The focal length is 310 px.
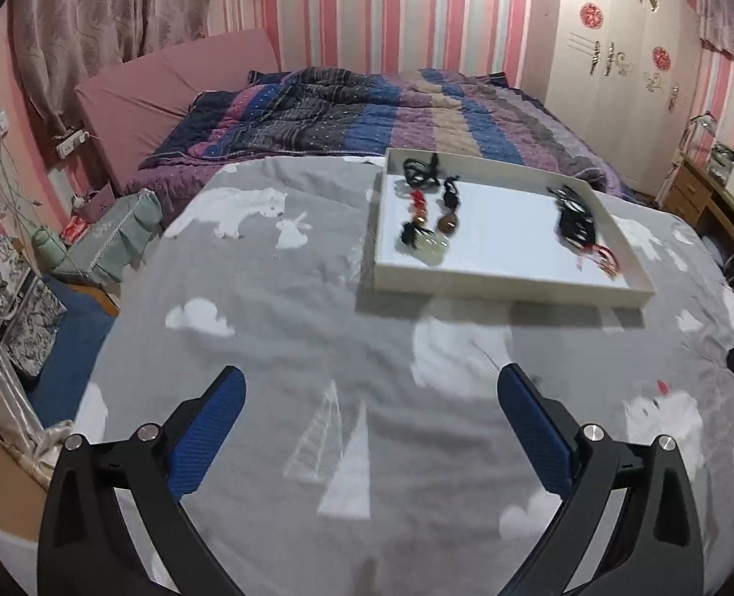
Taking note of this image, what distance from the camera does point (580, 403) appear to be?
0.675ft

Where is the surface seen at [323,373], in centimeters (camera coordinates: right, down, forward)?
(-3.3, 5.8, 22.9)

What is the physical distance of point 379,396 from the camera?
0.718 ft

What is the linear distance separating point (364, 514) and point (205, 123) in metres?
1.579

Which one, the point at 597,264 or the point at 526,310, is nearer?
the point at 526,310

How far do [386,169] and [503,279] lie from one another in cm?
21.6

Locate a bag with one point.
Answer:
[75, 230]

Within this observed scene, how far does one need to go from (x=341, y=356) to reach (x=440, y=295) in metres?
0.107

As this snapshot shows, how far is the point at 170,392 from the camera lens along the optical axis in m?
0.208

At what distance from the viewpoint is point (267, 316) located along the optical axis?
260mm

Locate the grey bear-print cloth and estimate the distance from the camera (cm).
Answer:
(295, 324), 25.6 cm

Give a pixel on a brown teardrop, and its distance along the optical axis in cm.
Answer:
(446, 222), 33.4 cm

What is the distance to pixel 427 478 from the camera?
180mm

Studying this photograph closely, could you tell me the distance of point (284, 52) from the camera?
2.056 meters

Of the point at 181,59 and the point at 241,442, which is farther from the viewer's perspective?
the point at 181,59

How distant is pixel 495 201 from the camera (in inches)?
15.13

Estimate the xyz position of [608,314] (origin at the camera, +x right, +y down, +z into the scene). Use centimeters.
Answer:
(26.5, 2.2, 26.3)

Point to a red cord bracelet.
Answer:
(604, 257)

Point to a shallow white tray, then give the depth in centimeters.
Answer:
(509,278), 24.8 centimeters

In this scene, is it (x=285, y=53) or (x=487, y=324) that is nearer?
(x=487, y=324)

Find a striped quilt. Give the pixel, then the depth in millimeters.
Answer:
[370,109], 1243 millimeters

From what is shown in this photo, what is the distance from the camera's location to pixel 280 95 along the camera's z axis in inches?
50.96

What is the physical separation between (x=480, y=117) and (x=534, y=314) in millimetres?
1377
